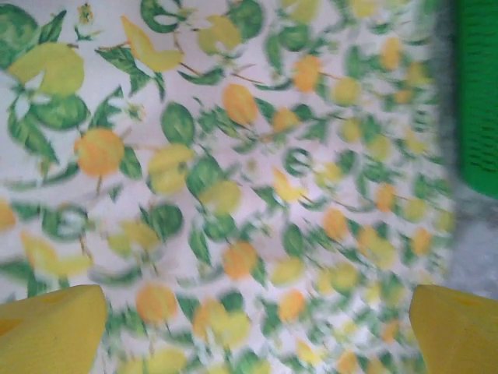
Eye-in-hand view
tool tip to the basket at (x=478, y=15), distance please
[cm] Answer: 28.3 centimeters in a straight line.
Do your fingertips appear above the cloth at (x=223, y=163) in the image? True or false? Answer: False.
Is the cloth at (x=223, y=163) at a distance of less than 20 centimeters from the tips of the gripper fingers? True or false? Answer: true
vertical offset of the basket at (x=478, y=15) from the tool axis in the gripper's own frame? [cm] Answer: The gripper should go 9.1 centimeters up.
